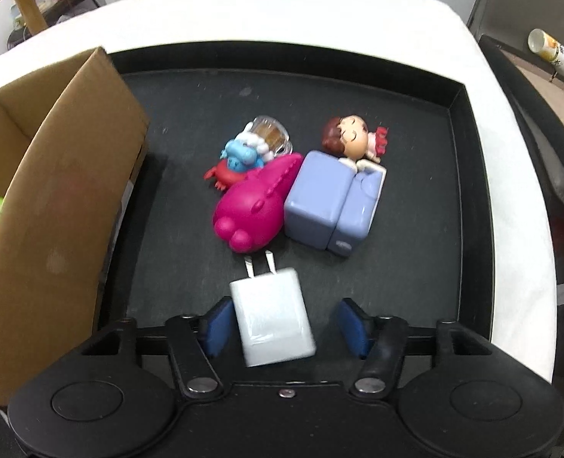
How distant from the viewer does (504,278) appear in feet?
0.454

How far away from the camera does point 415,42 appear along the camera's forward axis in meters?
0.248

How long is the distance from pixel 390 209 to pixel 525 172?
0.146m

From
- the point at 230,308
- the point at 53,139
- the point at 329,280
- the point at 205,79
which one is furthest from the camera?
the point at 205,79

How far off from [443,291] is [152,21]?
0.463 m

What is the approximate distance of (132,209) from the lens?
6.65 inches

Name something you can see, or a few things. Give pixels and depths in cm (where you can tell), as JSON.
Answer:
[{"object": "dark chair", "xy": [539, 154]}, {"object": "tray", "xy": [356, 92], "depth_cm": 20.2}, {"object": "cardboard box", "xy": [56, 195], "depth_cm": 9.2}, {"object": "lilac block", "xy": [334, 207], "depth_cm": 12.4}, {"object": "clear mug", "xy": [270, 134]}, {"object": "white plug charger", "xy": [272, 320], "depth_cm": 12.6}]

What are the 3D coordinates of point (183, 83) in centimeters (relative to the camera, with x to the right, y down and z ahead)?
(-8.6, -12.7, 21.5)

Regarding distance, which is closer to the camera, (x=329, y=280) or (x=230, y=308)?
(x=230, y=308)

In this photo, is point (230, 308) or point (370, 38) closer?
point (230, 308)

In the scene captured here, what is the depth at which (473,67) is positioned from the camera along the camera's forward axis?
0.774 ft

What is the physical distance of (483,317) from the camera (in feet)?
0.383

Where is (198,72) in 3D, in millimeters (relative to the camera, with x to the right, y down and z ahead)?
(-74, -140, 220)

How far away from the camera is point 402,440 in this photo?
0.038 metres

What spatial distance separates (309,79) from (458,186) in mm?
141

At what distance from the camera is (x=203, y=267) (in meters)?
0.153

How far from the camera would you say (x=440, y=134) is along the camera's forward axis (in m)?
0.185

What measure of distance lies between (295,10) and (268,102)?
196mm
